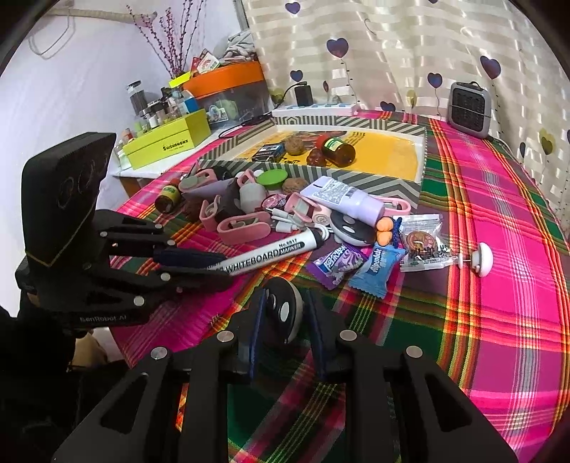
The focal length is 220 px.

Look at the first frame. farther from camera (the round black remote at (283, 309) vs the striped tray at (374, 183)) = striped tray
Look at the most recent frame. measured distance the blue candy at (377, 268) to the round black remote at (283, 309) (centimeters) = 7
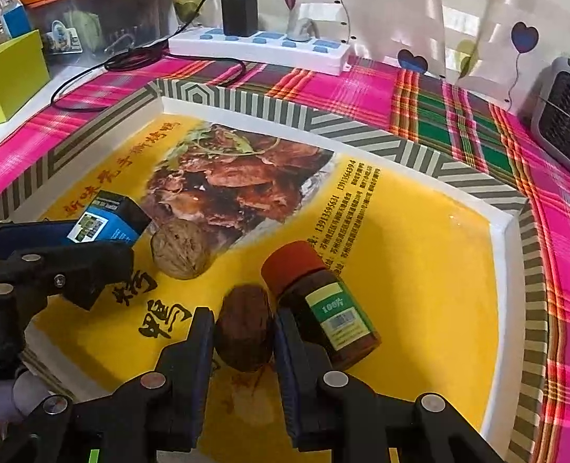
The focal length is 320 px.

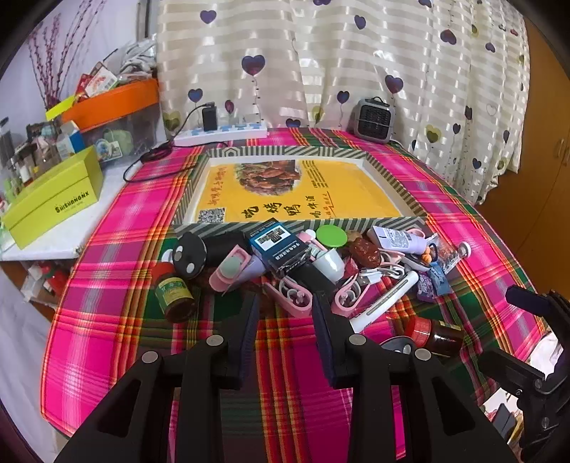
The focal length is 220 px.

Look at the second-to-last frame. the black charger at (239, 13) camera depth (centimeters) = 36
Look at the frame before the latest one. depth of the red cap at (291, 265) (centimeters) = 13
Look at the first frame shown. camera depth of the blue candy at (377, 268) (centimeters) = 14
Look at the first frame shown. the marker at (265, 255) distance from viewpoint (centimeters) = 17
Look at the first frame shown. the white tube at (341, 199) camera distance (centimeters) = 17
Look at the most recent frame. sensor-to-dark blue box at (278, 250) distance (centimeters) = 19
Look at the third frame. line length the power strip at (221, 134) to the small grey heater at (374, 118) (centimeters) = 44
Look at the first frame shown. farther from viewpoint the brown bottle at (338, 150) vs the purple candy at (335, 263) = brown bottle
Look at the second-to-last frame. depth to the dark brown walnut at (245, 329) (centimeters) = 11
